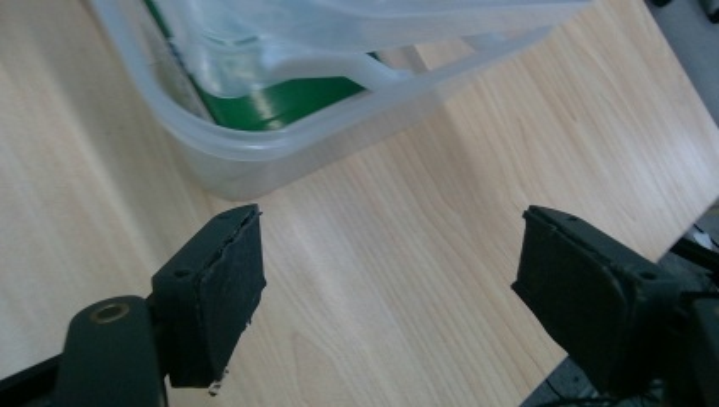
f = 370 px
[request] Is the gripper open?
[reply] Yes, it's open.
[request] From where the camera sits, does the surface at (272, 272) lie nearer than the surface at (660, 302)? Answer yes or no.
[reply] No.
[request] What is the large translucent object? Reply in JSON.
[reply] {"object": "plastic container"}
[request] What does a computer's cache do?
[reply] It keeps frequently used data close at hand so it can be accessed faster.
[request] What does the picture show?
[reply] A robot gripper's two black fingers are over a light wooden table, near a translucent plastic container with something green inside.
[request] How far away does the surface at (258, 200) sit from the point where this was shot?
[reply] That's 21.0 centimetres.
[request] Is the surface at (339, 331) in front of the box at (280, 138), as seen from the camera? Answer yes or no.
[reply] No.
